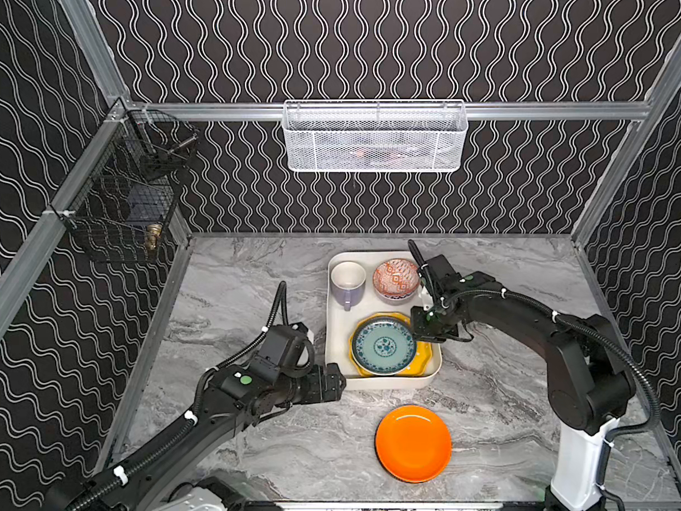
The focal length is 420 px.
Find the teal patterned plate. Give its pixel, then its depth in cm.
(384, 346), 97.0 cm
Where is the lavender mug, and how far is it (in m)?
(348, 278), 1.071 m
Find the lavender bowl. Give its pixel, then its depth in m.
(391, 291), 1.057 m
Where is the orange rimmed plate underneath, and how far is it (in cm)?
(413, 443), 85.0 cm
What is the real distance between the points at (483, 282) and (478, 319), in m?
0.067
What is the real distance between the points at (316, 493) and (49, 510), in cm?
48.8
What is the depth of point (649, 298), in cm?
96.3
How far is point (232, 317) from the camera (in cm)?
104.2
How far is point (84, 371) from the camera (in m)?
0.823
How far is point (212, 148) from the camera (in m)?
1.050
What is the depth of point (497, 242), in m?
1.219
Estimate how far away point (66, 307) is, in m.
0.770
